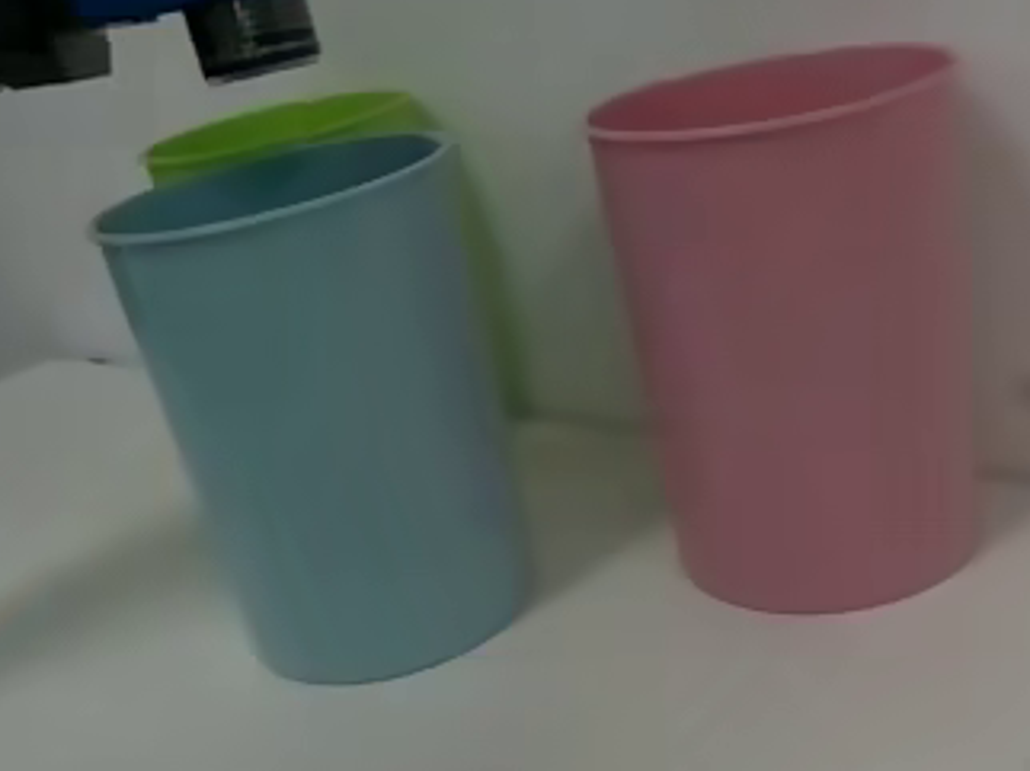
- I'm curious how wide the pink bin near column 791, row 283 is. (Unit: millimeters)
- 134 mm
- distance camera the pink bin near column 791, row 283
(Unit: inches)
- 18.3 in
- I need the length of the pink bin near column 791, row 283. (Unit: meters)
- 0.249 m
